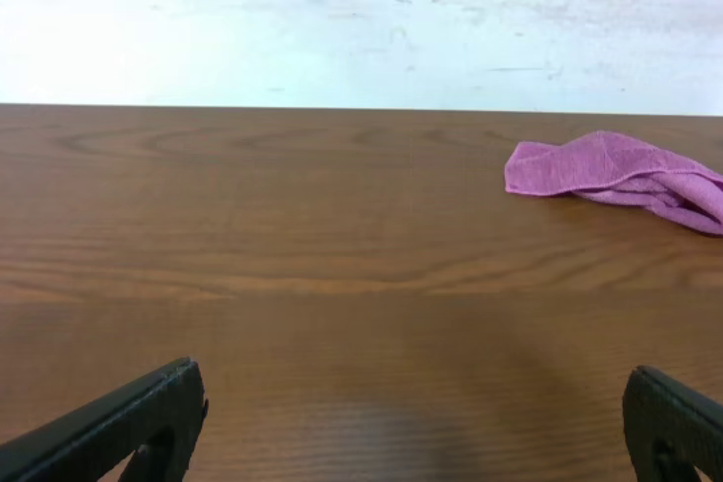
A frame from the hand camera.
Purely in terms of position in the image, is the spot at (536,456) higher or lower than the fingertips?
lower
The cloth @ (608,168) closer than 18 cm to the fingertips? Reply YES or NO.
NO
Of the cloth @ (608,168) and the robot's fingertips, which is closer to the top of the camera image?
the cloth @ (608,168)
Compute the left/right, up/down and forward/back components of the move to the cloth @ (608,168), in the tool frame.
right: 19.2 cm, down: 4.1 cm, forward: 34.4 cm
